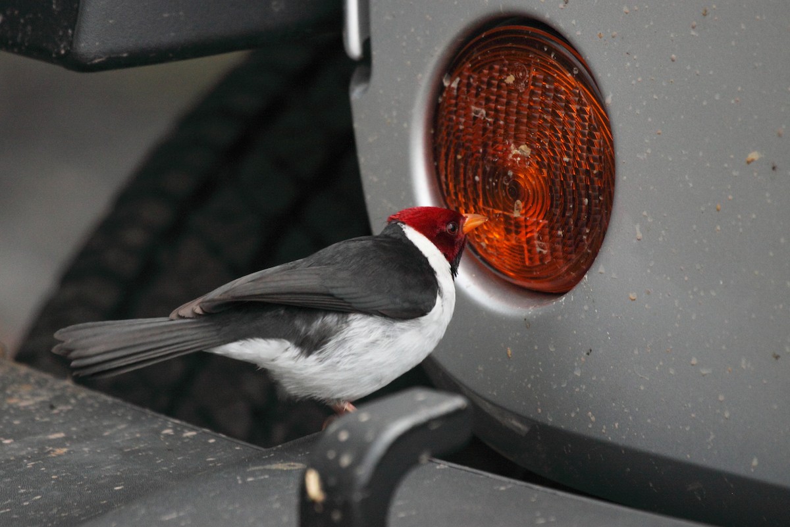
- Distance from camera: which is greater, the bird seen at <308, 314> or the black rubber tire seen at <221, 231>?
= black rubber tire
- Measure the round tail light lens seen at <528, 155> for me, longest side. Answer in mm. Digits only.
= 88
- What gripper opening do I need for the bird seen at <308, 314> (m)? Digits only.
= 0.055
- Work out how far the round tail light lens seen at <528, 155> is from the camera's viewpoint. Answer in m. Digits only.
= 0.482
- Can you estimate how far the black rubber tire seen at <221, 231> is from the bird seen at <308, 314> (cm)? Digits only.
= 15.7
